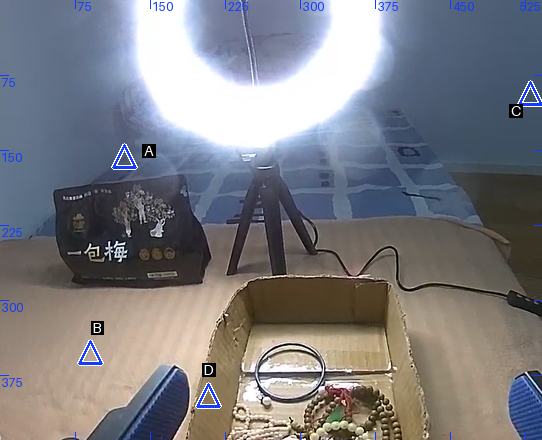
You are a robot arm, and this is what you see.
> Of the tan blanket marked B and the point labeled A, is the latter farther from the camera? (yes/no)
yes
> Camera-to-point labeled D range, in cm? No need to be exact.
31 cm
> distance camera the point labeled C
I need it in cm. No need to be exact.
145 cm
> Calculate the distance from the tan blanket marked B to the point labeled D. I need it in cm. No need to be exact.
22 cm
